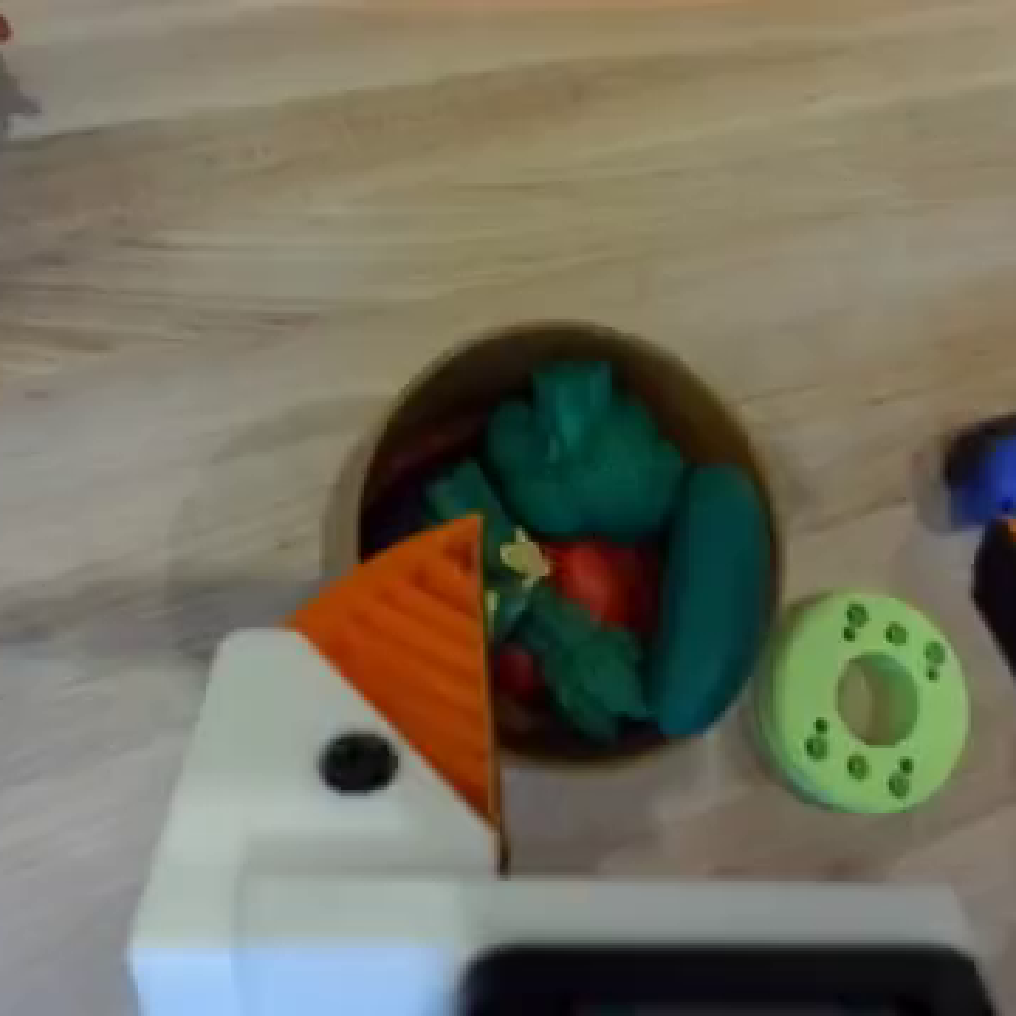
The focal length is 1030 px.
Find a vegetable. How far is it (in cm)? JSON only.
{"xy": [718, 596], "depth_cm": 30.8}
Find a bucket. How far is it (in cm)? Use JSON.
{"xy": [571, 424], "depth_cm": 31.9}
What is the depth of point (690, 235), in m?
0.45
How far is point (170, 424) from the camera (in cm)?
38.0
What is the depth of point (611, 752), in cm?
30.3
